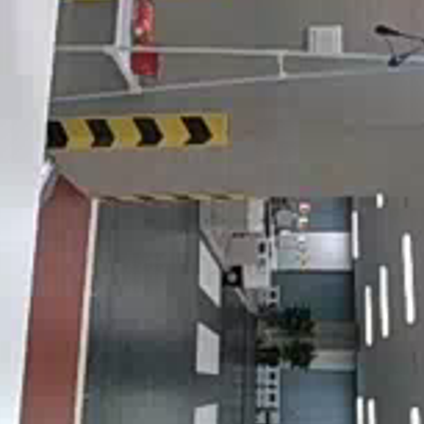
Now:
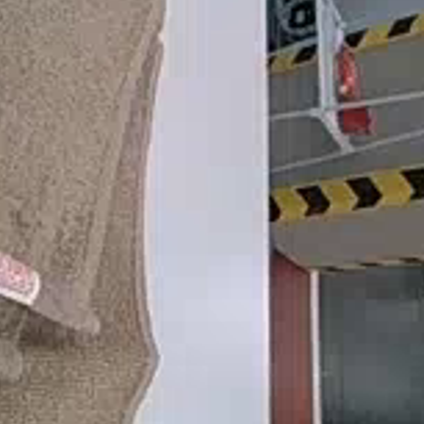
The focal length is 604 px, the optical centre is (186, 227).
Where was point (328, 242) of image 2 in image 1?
[110, 173]
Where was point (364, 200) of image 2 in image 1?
[146, 139]
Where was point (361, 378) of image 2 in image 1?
[129, 301]
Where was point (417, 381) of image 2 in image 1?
[178, 305]
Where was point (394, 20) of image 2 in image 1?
out of view
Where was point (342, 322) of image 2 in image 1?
[116, 249]
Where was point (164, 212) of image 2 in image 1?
out of view
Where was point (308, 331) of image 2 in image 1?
[84, 255]
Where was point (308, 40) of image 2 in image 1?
out of view
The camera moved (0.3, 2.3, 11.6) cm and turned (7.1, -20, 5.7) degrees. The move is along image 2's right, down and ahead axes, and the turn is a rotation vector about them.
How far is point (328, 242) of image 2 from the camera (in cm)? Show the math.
Same point in image 1: (110, 173)
Lens distortion: small
With the camera's turn undone = (110, 173) rotated by (-7.1, 20, -5.7) degrees = (322, 246)
Shift in x = 322 - 328 = -6 px, too small to triangulate
Depth ≈ 252.1 cm
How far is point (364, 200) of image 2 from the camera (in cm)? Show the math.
Same point in image 1: (146, 139)
Lens distortion: small
With the camera's turn undone = (146, 139) rotated by (-7.1, 20, -5.7) degrees = (356, 207)
Shift in x = 356 - 364 = -8 px, too small to triangulate
Depth ≈ 212.8 cm
